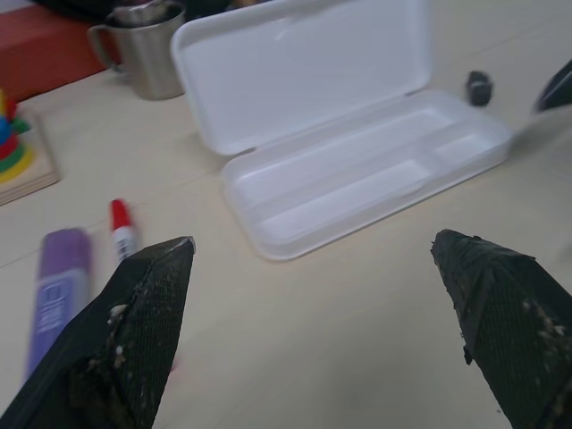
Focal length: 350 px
I want the depth gap: how far behind the point at (485,275) is the point at (116,238) in centimetres? Digits only.
16.6
Please identify which of the point at (66,164) and the point at (330,304) is nearest the camera.
point at (330,304)
What depth does the camera see the point at (470,268) at in centimetres? Digits only.
8.3
How much distance separates the camera from the point at (455,189) in centimetres? Digits only.
25.3
Estimate depth: the point at (435,170). Report lengths in centimetres. Digits only.
26.8
How much is the distance from the point at (330,304) to the point at (455,189) in centimetres? Digits only.
13.2
